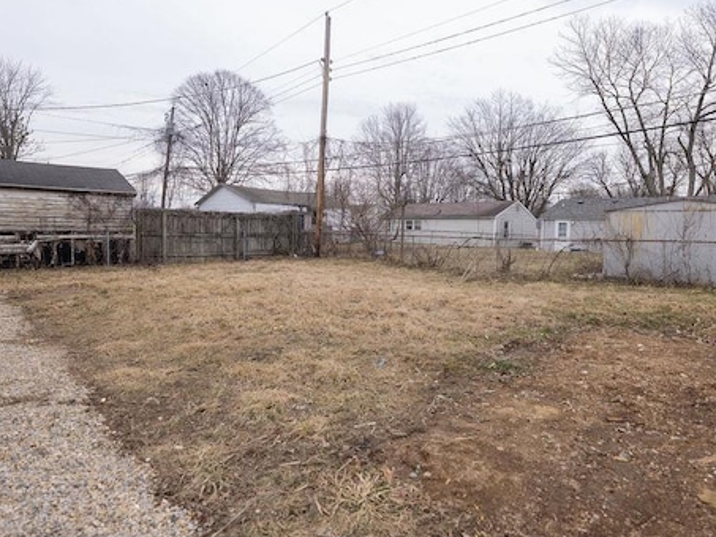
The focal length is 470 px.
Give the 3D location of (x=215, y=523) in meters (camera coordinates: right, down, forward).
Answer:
(-0.72, 1.30, 2.50)

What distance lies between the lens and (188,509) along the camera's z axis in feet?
8.57

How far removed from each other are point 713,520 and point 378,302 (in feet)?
20.7

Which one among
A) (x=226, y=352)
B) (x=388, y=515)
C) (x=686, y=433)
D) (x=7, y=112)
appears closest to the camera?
(x=388, y=515)

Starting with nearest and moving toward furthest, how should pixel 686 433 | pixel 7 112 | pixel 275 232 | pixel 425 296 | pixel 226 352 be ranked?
pixel 686 433 < pixel 226 352 < pixel 425 296 < pixel 275 232 < pixel 7 112

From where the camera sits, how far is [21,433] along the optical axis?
11.4ft

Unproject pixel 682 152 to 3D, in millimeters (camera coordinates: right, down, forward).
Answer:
(19206, -6884, 27040)

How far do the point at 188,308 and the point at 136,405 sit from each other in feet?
12.9

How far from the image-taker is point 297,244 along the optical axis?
19.9 metres

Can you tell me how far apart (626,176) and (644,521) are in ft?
135

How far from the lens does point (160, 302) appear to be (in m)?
8.48

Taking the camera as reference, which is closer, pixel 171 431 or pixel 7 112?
pixel 171 431

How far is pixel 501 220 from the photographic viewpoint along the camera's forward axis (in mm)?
33171

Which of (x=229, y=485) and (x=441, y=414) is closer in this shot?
(x=229, y=485)

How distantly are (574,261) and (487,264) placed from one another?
11.7 feet

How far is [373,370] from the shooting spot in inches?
193

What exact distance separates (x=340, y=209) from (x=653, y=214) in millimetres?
11533

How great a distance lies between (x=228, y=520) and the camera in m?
2.52

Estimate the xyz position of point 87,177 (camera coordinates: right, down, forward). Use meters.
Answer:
(-10.92, -3.71, 19.62)

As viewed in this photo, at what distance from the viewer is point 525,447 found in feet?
10.6

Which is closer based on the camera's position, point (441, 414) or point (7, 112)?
point (441, 414)

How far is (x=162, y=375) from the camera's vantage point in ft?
15.8

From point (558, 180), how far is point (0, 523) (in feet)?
143
